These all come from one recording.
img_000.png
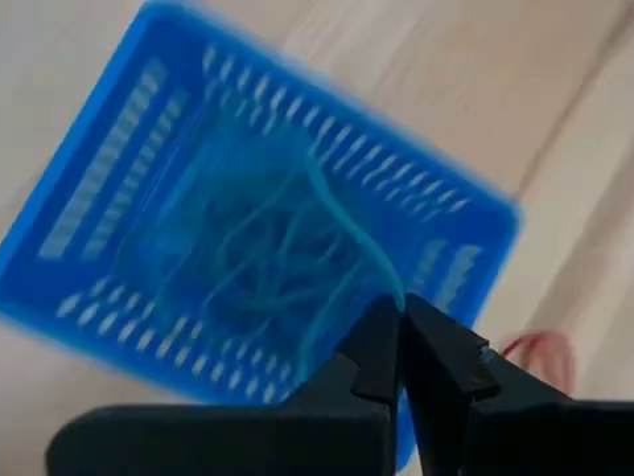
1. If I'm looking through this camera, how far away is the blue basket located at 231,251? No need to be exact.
20 centimeters
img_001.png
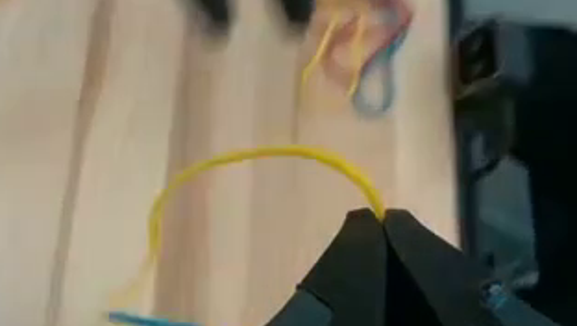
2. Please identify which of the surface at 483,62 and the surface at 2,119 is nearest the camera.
The surface at 2,119
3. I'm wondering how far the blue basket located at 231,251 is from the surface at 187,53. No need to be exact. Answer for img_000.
8 centimeters
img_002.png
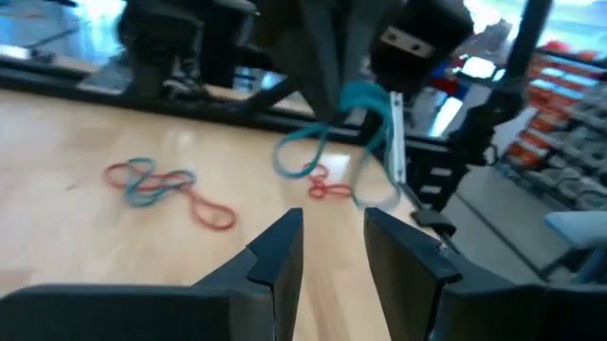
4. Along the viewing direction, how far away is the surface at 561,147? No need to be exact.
272 centimeters
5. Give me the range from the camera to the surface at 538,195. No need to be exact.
283 centimeters
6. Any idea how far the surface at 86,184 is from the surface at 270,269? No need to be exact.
29 centimeters
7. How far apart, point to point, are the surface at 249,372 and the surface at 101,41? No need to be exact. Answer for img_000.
16 centimeters
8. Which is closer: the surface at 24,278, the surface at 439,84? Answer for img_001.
The surface at 24,278
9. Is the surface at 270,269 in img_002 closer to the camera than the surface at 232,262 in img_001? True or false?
True
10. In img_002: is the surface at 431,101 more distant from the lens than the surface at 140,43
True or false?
True
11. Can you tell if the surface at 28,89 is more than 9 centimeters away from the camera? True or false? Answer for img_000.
True
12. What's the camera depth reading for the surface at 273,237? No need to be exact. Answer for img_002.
8 centimeters
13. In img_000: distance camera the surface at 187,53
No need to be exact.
16 centimeters
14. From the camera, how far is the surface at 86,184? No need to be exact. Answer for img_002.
28 centimeters
